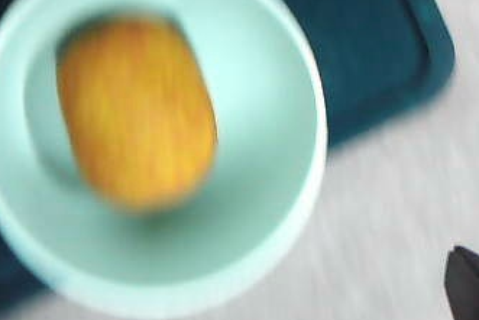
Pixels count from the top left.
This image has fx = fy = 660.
**To find the brownish-orange fruit in a copy of this photo flipped top-to-bottom, should you look on the right or left?**
left

**To push the brownish-orange fruit off the farther of the photo's left and right edges, which side of it do I poke, right or left?**
left

